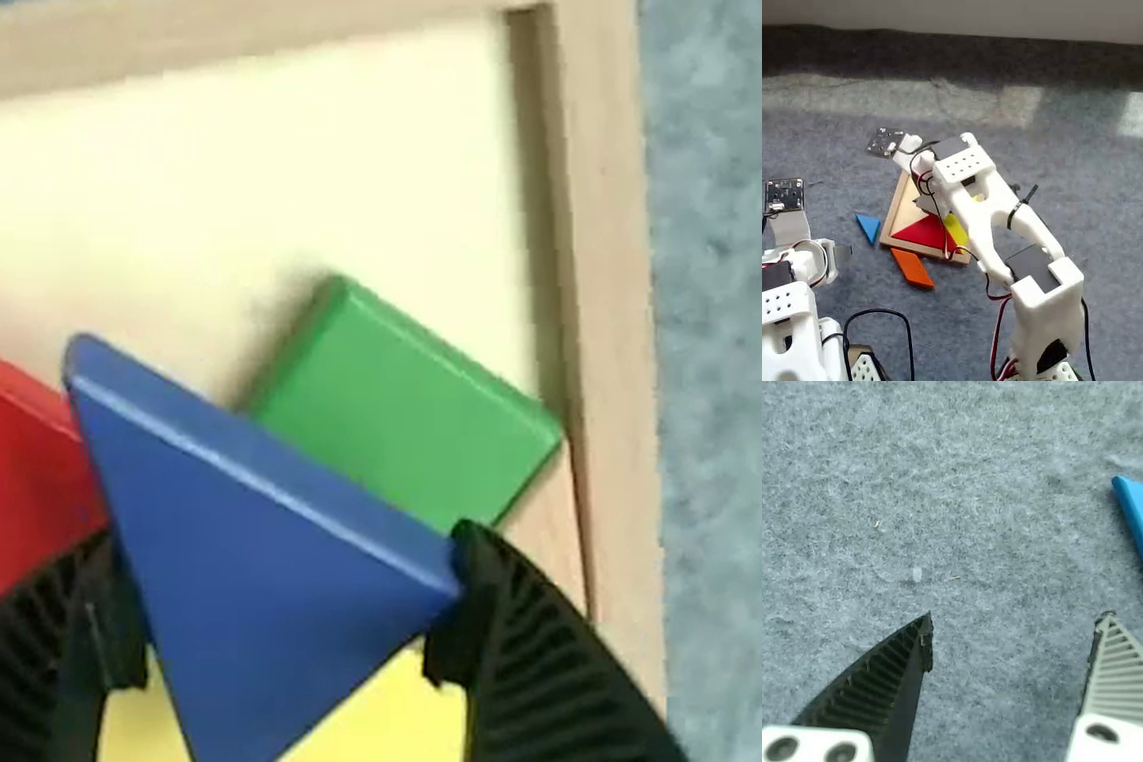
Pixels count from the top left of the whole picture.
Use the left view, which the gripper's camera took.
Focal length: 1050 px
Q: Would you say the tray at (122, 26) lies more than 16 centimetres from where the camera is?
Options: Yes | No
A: No
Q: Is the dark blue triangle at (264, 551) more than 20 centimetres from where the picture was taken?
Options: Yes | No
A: No
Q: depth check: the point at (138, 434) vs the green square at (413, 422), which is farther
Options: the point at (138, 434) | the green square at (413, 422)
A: the green square at (413, 422)
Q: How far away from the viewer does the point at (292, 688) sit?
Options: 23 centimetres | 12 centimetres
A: 12 centimetres
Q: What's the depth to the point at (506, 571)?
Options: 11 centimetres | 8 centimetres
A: 11 centimetres
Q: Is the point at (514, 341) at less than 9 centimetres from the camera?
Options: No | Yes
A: No
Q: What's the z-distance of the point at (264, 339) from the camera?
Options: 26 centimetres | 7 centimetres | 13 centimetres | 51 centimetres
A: 13 centimetres
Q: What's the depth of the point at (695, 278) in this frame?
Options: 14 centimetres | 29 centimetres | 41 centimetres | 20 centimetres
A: 14 centimetres
